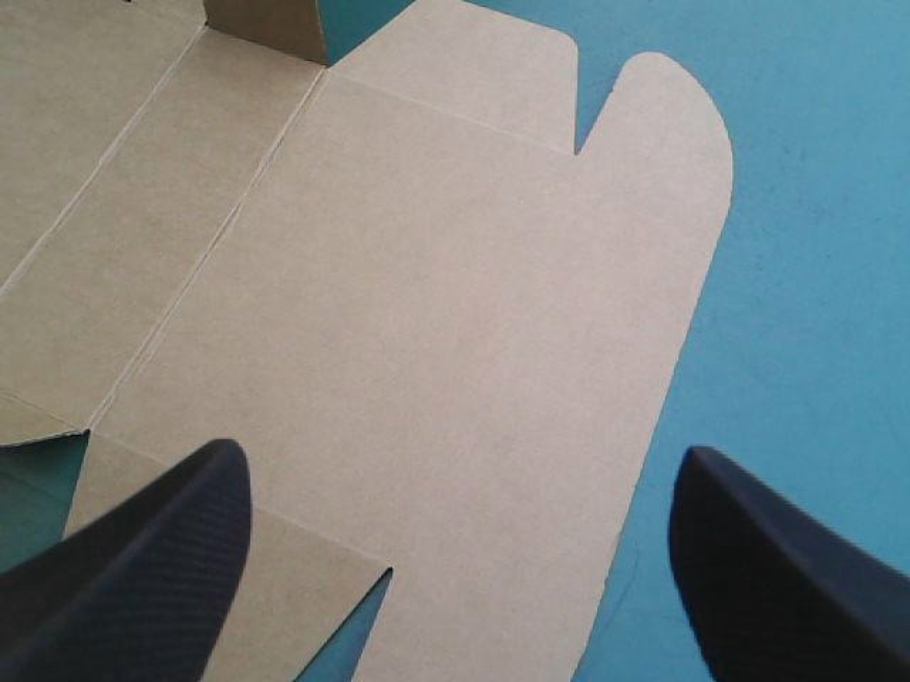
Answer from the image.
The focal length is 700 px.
**Where in the image can you see the box?**
column 414, row 314

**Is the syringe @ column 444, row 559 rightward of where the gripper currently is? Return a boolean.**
no syringe in this image

